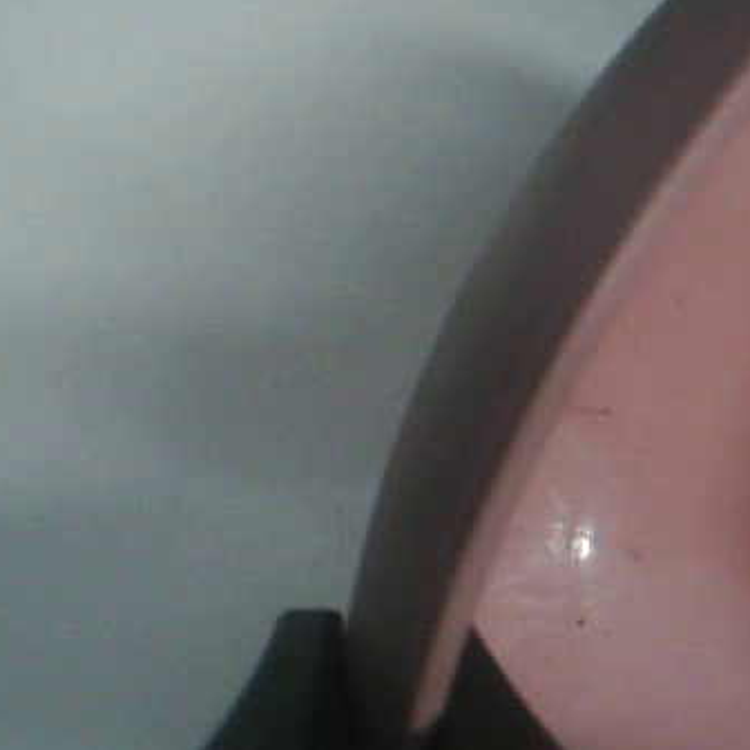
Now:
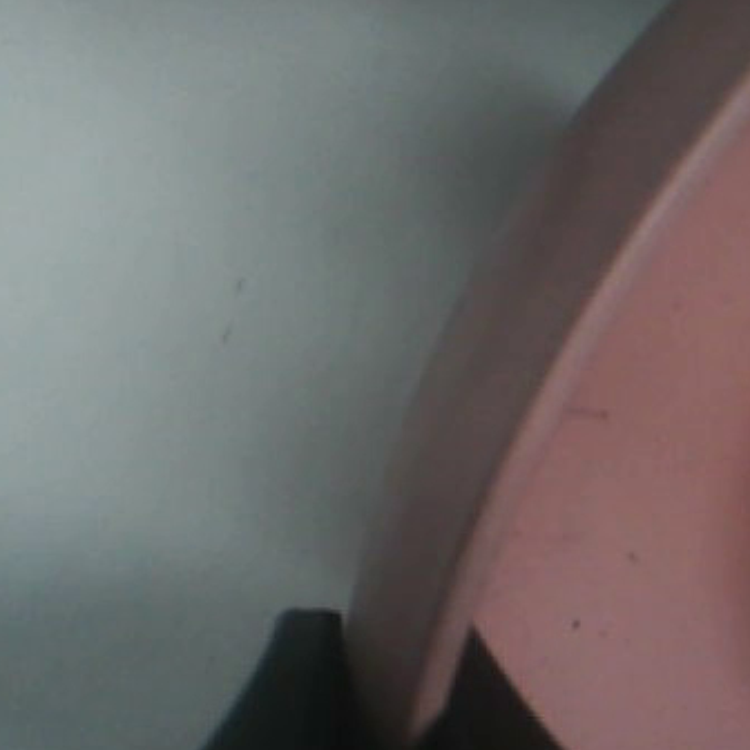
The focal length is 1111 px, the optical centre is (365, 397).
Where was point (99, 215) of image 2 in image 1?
[516, 30]
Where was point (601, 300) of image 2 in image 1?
moved
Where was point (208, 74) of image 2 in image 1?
out of view
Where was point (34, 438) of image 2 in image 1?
[502, 208]
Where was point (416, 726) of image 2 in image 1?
on the gripper
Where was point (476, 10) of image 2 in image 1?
out of view
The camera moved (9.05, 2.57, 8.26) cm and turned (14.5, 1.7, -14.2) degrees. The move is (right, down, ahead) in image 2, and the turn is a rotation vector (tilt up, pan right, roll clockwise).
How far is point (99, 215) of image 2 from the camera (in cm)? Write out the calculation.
Match in image 1: (516, 30)
Lens distortion: small
Corrected for the turn = (516, 30) rotated by (-14.5, -1.7, 14.2) degrees = (524, 363)
Shift in x = 524 - 99 = 425 px
Pixels from centre = 524 - 365 = 159 px
Depth = (focal length * move right - pixels from centre * move ahead) / shift = (1111 * 9.05 - 159 * 8.26) / 425 = (10054.55 - 1313.34) / 425 = 8741.21 / 425 = 20.6 cm
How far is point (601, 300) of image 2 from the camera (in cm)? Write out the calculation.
Match in image 1: it moved, so can't triangulate
Estimated depth: about 8.1 cm
